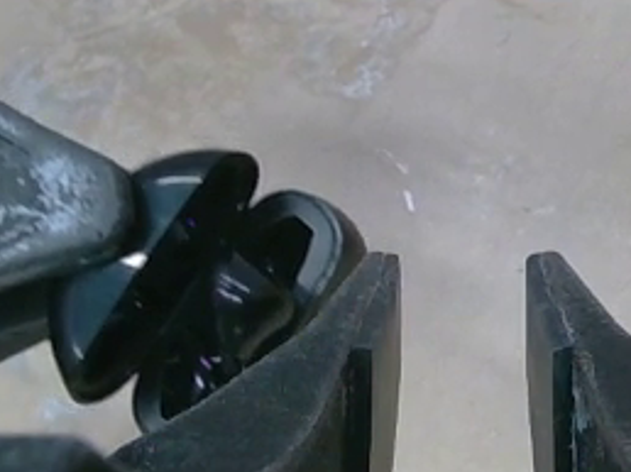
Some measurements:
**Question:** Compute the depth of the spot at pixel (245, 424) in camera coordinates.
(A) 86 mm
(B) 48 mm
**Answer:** A

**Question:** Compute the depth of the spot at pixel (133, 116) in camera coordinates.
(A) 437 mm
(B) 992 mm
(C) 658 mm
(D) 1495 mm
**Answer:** A

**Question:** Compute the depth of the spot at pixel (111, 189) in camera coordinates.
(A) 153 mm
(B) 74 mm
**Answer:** A

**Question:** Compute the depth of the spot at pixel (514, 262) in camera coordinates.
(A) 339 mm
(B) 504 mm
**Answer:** A

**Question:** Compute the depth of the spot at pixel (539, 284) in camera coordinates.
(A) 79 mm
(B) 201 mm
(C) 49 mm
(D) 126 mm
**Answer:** D

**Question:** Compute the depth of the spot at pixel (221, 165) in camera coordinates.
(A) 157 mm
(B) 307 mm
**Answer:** A

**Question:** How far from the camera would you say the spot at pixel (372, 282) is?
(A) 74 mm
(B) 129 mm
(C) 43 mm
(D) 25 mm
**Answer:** B

